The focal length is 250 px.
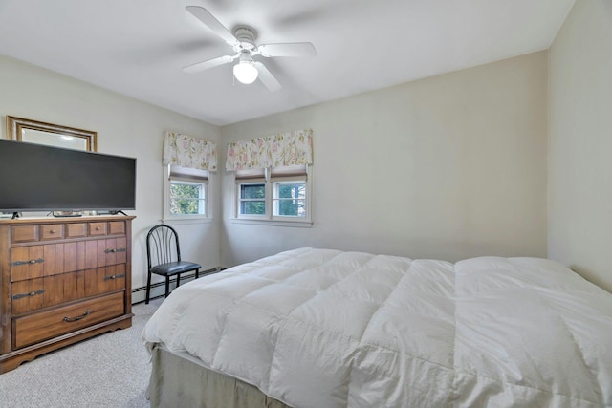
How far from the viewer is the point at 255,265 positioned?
189 centimetres

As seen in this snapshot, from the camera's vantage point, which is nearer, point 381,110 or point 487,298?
point 487,298

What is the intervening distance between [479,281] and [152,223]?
3557mm

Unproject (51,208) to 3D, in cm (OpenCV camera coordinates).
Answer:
(-220, 4, 220)

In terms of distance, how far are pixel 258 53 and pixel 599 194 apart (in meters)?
2.46

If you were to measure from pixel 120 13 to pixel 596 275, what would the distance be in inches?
135

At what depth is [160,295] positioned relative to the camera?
342 centimetres

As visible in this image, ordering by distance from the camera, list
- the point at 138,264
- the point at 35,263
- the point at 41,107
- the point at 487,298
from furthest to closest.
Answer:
the point at 138,264 > the point at 41,107 > the point at 35,263 > the point at 487,298

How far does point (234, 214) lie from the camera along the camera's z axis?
409cm

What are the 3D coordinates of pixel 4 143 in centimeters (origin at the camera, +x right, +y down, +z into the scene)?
(-235, -47, 198)

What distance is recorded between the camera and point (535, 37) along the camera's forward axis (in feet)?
6.64

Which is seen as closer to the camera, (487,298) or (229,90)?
(487,298)

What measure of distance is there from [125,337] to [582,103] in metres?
3.99

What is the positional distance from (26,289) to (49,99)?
5.92ft

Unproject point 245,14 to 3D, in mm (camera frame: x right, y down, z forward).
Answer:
(-423, -1320, 1772)

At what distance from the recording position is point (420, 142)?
2.67 metres

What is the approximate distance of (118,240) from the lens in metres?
2.52

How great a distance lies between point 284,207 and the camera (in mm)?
3721

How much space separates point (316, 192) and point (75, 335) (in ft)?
8.99

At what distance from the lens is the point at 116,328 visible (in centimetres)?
248

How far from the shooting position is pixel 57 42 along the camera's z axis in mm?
2068

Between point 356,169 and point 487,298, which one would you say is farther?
point 356,169

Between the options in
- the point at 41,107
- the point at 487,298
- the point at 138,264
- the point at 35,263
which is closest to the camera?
the point at 487,298
